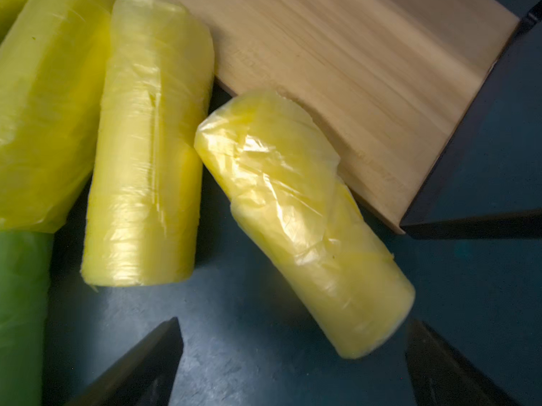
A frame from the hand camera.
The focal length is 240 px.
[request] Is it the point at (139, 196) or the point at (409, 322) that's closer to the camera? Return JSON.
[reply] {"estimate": "point at (139, 196)"}
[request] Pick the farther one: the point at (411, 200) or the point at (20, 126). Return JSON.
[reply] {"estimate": "point at (411, 200)"}
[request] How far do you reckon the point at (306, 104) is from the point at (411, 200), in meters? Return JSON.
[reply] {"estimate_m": 0.097}
